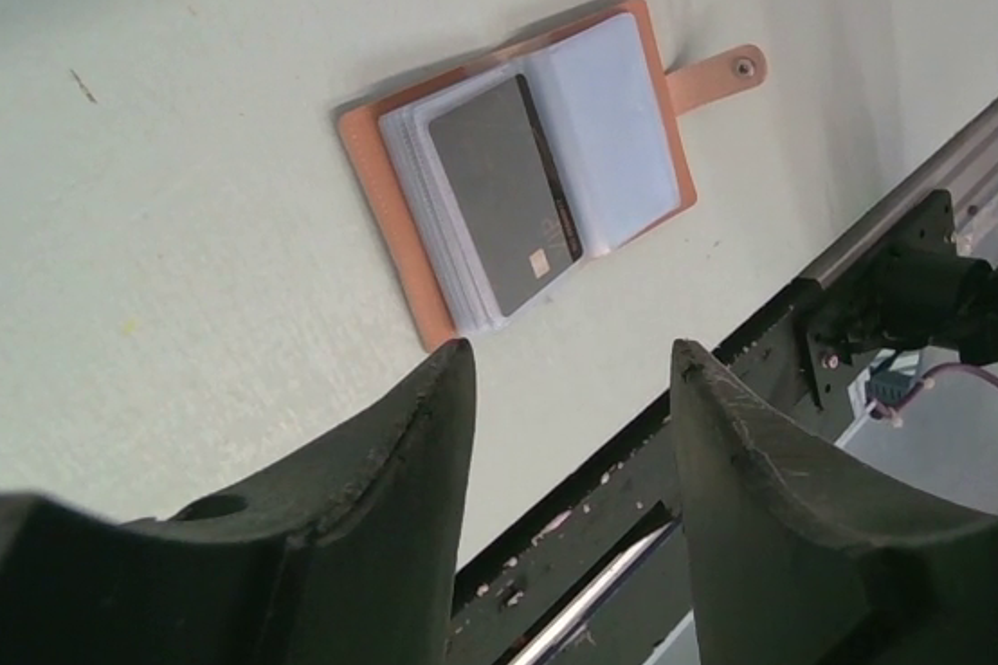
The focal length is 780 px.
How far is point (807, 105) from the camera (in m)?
0.467
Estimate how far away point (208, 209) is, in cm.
25.4
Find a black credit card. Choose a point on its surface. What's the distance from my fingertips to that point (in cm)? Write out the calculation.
Where the fingertips would meet: at (570, 355), depth ≈ 14.9 cm
Black credit card: at (487, 134), depth ≈ 30.0 cm
Ahead = object depth - fingertip depth = 30.0 - 14.9 = 15.1 cm
Right of the fingertips ≈ -3.4 cm
Down from the fingertips ≈ -6.8 cm
Distance = √(ahead² + right² + down²) = √(15.1² + (-3.4)² + (-6.8)²) = 16.9 cm
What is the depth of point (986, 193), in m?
0.645
